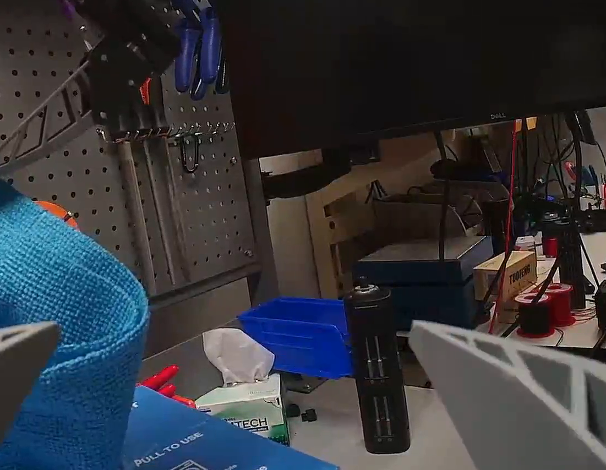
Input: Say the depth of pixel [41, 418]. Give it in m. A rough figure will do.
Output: 0.19 m.
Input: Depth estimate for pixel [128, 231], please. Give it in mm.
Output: 682 mm.
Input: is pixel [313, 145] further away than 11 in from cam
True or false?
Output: True.
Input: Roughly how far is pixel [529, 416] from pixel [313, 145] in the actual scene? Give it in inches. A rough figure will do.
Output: 23 in.
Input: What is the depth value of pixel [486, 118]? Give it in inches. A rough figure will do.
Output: 23 in.
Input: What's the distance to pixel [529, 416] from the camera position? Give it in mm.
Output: 79 mm.
